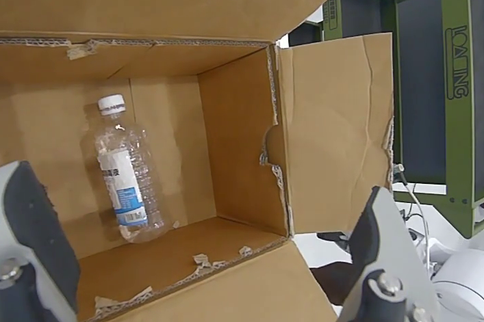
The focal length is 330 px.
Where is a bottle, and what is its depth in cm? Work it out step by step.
Pixel: (120, 143)
Endpoints: (107, 96), (147, 241)
Size in the image = √((147 − 107)² + (241 − 96)²) = 150 px
Physical size ≈ 18.4 cm
Distance from the camera = focal length × physical size / size in the image = 330 × 18.4 / 150 = 40.5 cm
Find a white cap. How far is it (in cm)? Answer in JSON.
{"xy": [114, 103], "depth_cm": 38.6}
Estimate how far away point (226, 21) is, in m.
0.30
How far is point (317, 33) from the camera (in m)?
1.09
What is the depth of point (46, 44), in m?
0.25
